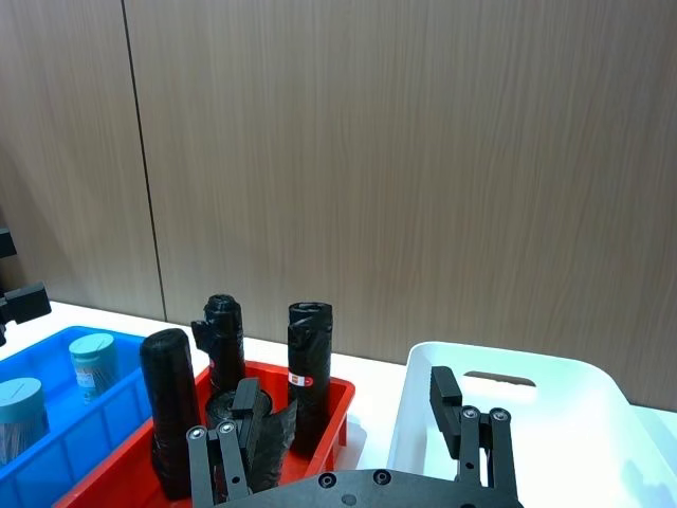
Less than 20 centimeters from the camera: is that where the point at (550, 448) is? No.
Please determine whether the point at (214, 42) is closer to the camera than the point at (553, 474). No.
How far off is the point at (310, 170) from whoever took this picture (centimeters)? About 58.4 centimeters.
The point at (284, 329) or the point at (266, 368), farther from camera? The point at (284, 329).
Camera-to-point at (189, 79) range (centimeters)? About 60.0 centimeters.
